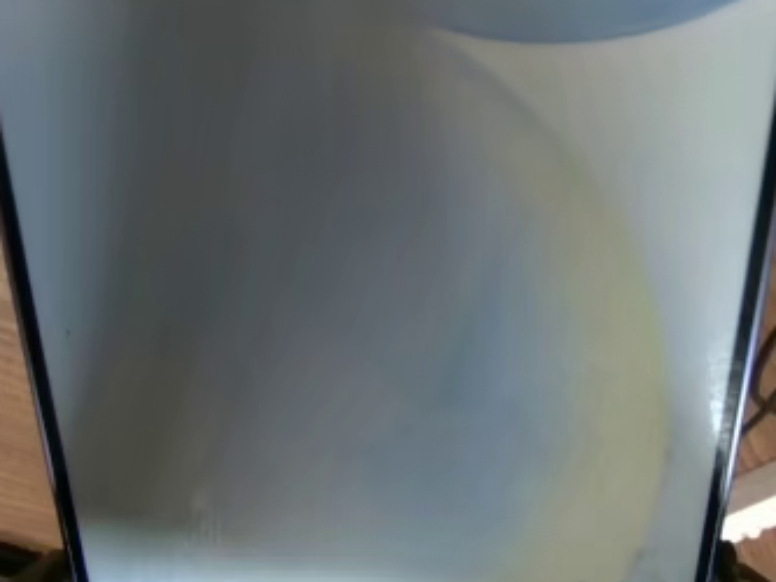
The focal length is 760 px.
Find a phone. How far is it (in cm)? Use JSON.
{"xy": [385, 133], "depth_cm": 6.8}
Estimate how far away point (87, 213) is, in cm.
7.1
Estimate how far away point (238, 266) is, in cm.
7.2
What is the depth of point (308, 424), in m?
0.08
